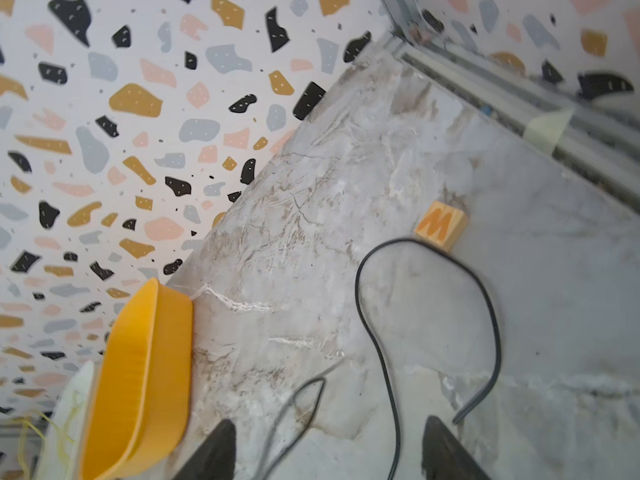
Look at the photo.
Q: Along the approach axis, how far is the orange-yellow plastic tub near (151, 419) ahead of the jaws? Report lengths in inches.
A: 6.7 inches
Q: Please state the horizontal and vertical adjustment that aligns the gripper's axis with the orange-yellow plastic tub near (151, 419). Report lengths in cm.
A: Left: 20.0 centimetres and down: 21.7 centimetres
